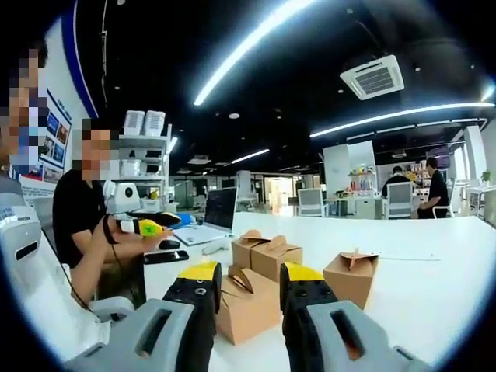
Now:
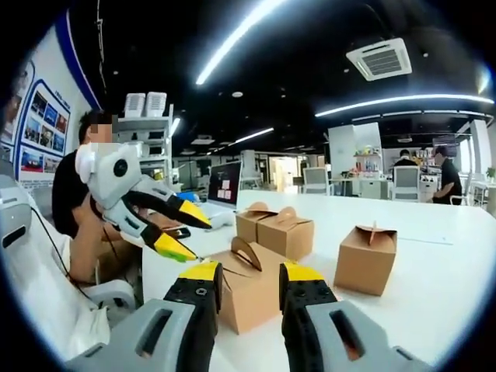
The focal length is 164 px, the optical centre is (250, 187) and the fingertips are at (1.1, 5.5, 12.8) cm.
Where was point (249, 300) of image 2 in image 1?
[243, 315]
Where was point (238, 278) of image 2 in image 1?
[233, 298]
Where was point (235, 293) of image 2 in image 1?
[232, 309]
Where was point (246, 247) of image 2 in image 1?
[240, 273]
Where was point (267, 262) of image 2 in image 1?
[258, 286]
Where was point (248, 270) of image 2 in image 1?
[242, 292]
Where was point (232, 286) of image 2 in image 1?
[228, 303]
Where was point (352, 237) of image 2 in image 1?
[335, 263]
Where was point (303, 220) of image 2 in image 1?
[293, 247]
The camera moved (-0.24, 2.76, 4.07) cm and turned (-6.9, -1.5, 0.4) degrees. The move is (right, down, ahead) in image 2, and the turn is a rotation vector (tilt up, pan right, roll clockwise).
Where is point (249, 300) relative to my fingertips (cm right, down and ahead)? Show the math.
Same point in image 1: (243, 315)
Lens distortion: too large to triangulate
Depth by eye: about 14.9 cm
Right of the camera: about -0.2 cm
Down from the camera: about 12.4 cm
From the fingertips = (right, down, depth) - fingertips = (-0.2, 12.4, 14.9) - (1.1, 5.5, 12.8) = (-1.3, 6.9, 2.1) cm
If I closed now, would that point be between the fingertips? no
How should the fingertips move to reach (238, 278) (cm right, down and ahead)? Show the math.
Same point in image 1: (233, 298)
Lens distortion: too large to triangulate
Depth by eye: about 16.0 cm
Right of the camera: about -1.4 cm
Down from the camera: about 10.0 cm
From the fingertips = (right, down, depth) - fingertips = (-1.4, 10.0, 16.0) - (1.1, 5.5, 12.8) = (-2.5, 4.5, 3.2) cm
If I closed now, would that point be between the fingertips? no
